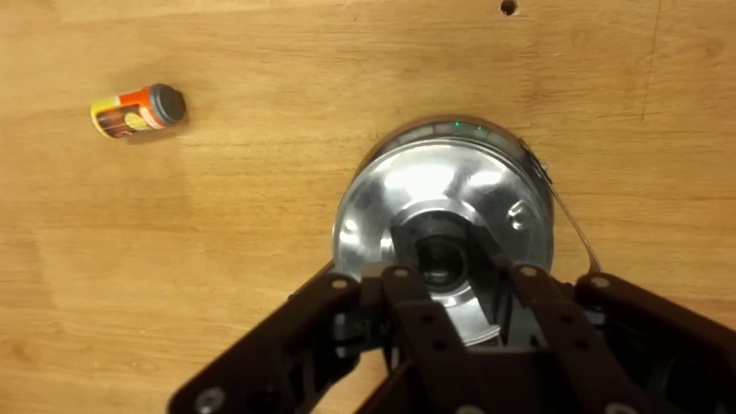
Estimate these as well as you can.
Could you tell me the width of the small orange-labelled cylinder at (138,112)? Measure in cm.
3 cm.
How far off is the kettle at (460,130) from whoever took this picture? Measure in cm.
18 cm.
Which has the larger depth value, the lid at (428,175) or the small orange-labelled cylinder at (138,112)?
The small orange-labelled cylinder.
